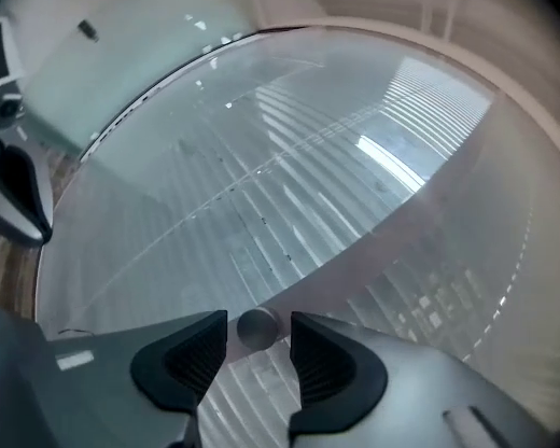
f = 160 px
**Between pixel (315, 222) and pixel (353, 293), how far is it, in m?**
0.068 m.

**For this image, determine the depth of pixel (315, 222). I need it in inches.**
5.8 in.

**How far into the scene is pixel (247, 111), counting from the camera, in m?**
0.264 m.

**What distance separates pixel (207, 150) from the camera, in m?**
0.232 m.

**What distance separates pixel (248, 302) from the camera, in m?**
0.123 m.

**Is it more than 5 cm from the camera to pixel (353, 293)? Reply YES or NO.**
YES.

